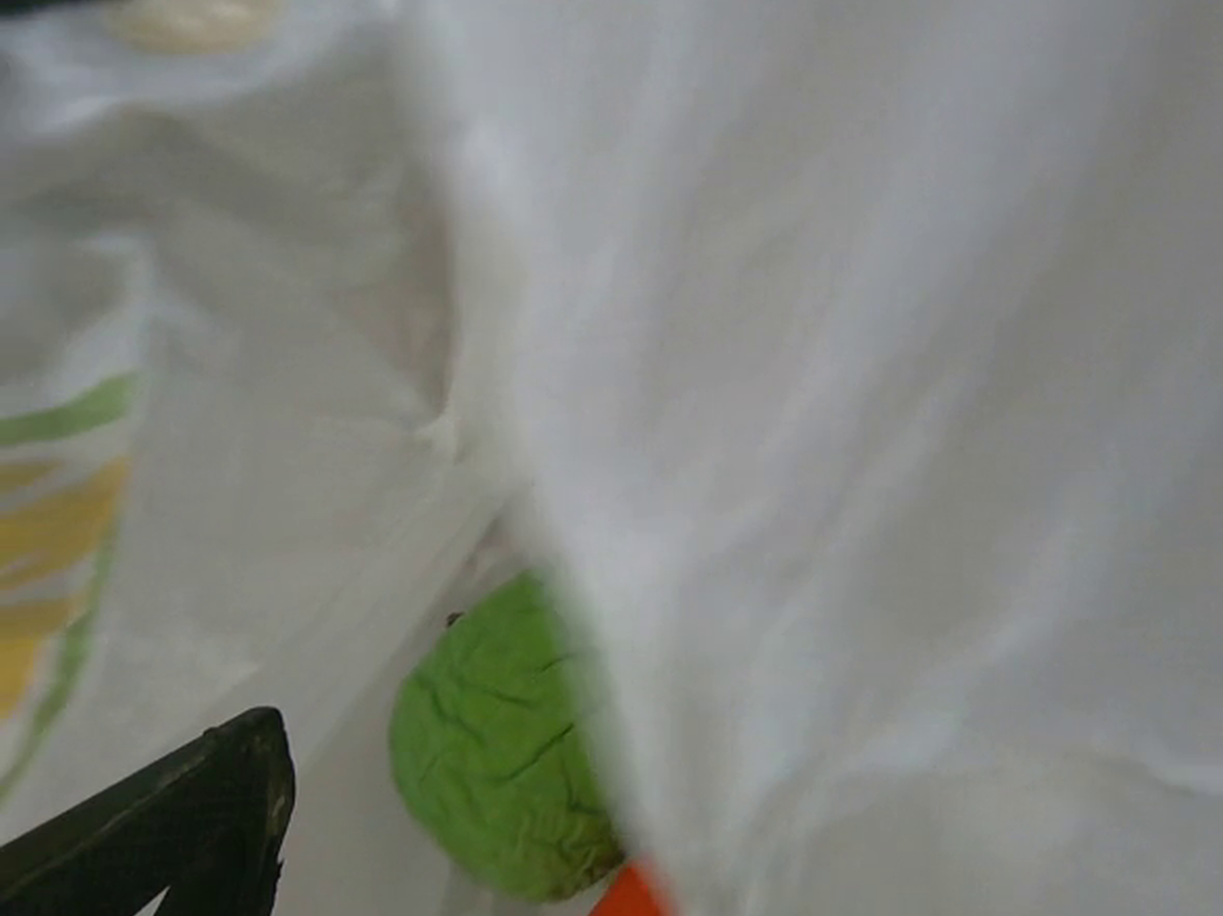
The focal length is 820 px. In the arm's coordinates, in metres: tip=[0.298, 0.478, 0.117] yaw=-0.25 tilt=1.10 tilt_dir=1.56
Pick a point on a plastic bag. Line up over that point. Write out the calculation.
Plastic bag: at (920, 416)
Where the gripper would land: (909, 868)
Offset right in the picture ≈ 0.024 m
Offset up in the picture ≈ 0.100 m
Picture right, in the arm's axes = (cos(yaw), sin(yaw)) = (cos(-0.25), sin(-0.25)) = (0.969, -0.247)
Picture up, in the arm's axes = (-sin(yaw), cos(yaw)) = (0.247, 0.969)
Move = offset right · picture right + offset up · picture up = 0.024 · (0.969, -0.247) + 0.100 · (0.247, 0.969) = (0.048, 0.091) m
Target = tip + move = (0.298, 0.478) + (0.048, 0.091) = (0.346, 0.569) m
Distance to move = √(0.048² + 0.091²) = 0.103 m
Lined up before moving (within 0.02 m)? 0.103 ≥ 0.02, so no
